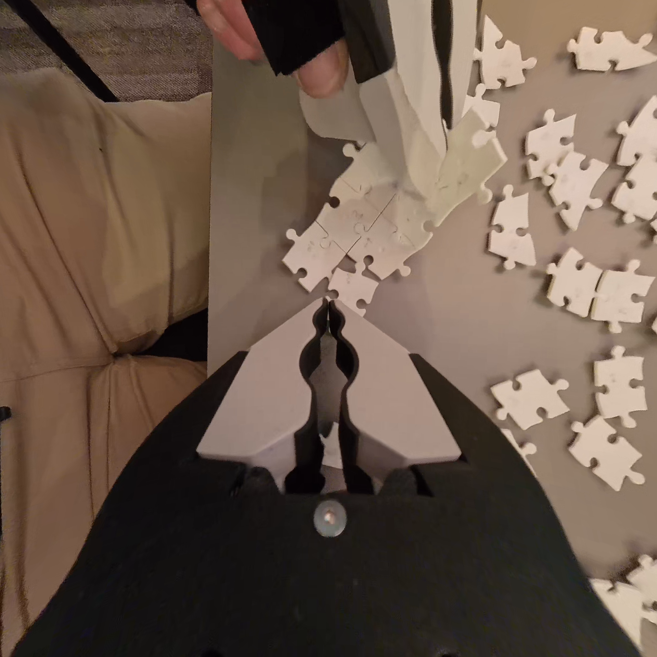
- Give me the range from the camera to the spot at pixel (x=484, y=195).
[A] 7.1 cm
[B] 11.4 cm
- [B] 11.4 cm
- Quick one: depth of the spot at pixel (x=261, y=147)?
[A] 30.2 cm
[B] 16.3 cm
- [B] 16.3 cm
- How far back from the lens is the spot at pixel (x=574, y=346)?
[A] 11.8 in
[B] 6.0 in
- [B] 6.0 in
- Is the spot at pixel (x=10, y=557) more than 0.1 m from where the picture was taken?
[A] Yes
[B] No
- [A] Yes
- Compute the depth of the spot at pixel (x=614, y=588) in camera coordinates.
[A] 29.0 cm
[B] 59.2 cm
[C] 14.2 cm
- [C] 14.2 cm
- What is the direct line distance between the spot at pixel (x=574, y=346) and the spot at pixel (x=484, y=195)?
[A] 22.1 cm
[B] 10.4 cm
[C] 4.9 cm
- [B] 10.4 cm
